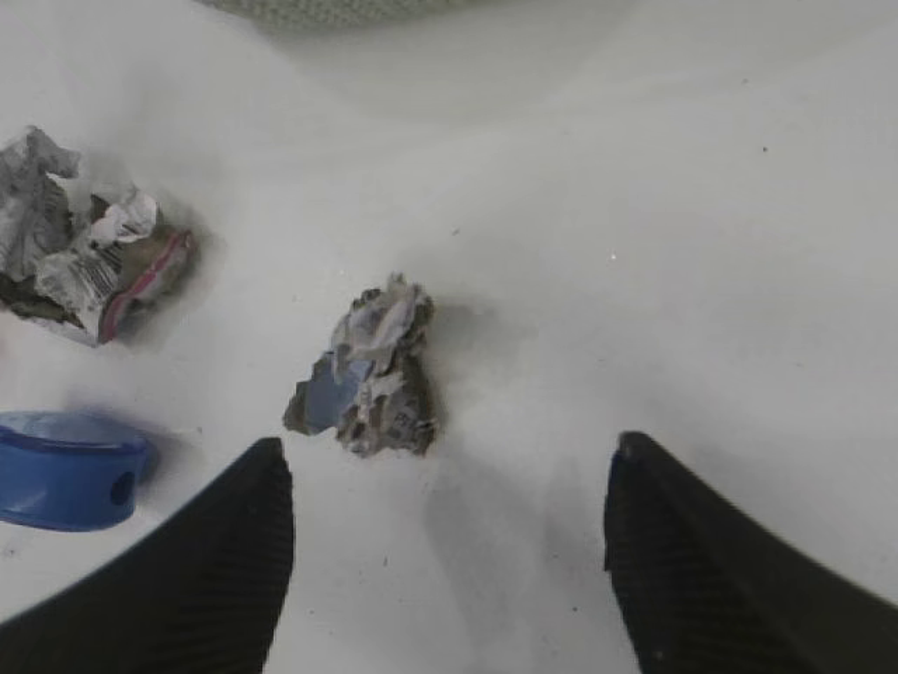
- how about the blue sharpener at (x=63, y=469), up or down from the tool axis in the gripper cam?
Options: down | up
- down
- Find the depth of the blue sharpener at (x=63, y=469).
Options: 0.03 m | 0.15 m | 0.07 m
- 0.15 m
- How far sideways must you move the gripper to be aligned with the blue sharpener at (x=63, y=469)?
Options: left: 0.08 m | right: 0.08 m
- left: 0.08 m
